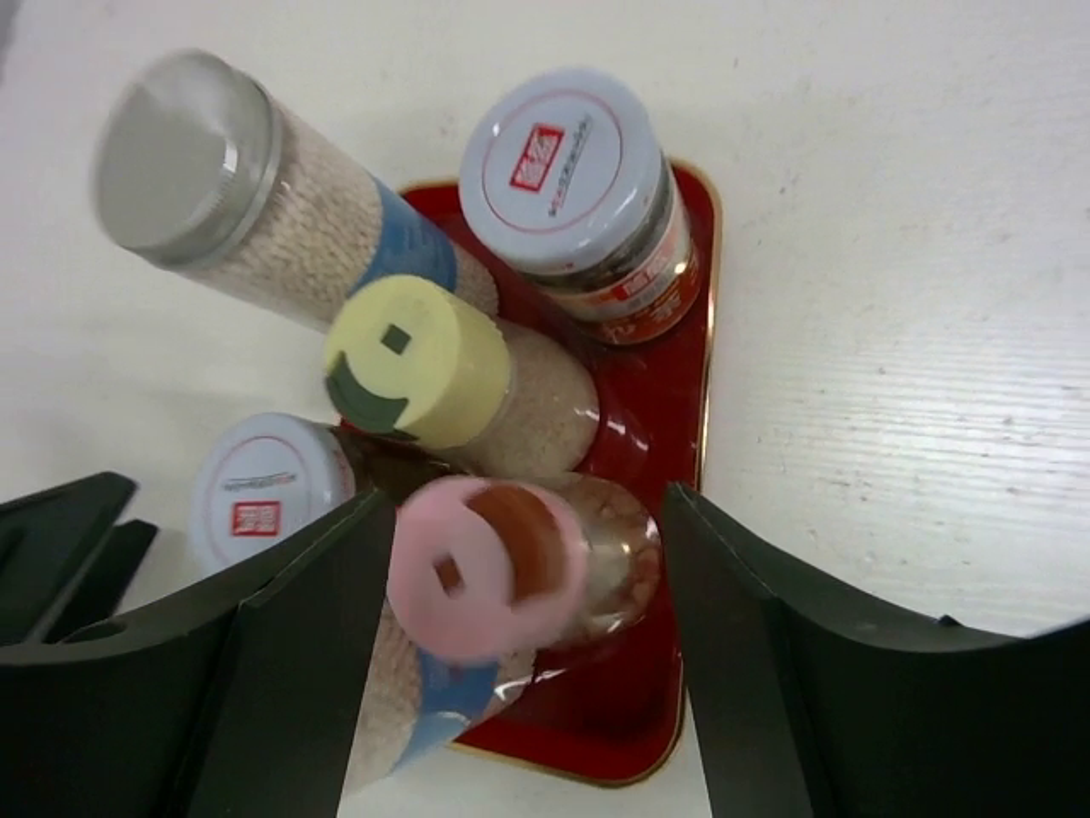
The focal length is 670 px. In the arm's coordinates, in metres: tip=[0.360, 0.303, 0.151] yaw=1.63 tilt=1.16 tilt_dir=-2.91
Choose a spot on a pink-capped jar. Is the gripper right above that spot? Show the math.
Pink-capped jar: pixel (479, 571)
Spot straight below the gripper: (622, 527)
Offset right in the picture ~ -0.020 m
Offset up in the picture ~ -0.015 m
Picture right, in the arm's axes = (cos(yaw), sin(yaw)) = (cos(1.63), sin(1.63)) = (-0.059, 0.998)
Picture up, in the arm's axes = (-sin(yaw), cos(yaw)) = (-0.998, -0.059)
Move = offset right * picture right + offset up * picture up = -0.020 * (-0.059, 0.998) + (-0.015) * (-0.998, -0.059) = (0.016, -0.019) m
Goal = tip + move = (0.360, 0.303) + (0.016, -0.019) = (0.376, 0.284) m
Distance to move = sqrt(0.016**2 + (-0.019)**2) = 0.025 m
Lined up (within 0.02 m)? 0.025 >= 0.02, so no
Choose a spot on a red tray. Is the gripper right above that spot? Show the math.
Red tray: pixel (690, 428)
Spot straight below the gripper: (622, 527)
Offset right in the picture ~ 0.015 m
Offset up in the picture ~ 0.041 m
Picture right, in the arm's axes = (cos(yaw), sin(yaw)) = (cos(1.63), sin(1.63)) = (-0.059, 0.998)
Picture up, in the arm's axes = (-sin(yaw), cos(yaw)) = (-0.998, -0.059)
Move = offset right * picture right + offset up * picture up = 0.015 * (-0.059, 0.998) + 0.041 * (-0.998, -0.059) = (-0.042, 0.013) m
Goal = tip + move = (0.360, 0.303) + (-0.042, 0.013) = (0.318, 0.316) m
Distance to move = sqrt((-0.042)**2 + 0.013**2) = 0.044 m
Lined up (within 0.02 m)? 0.044 >= 0.02, so no
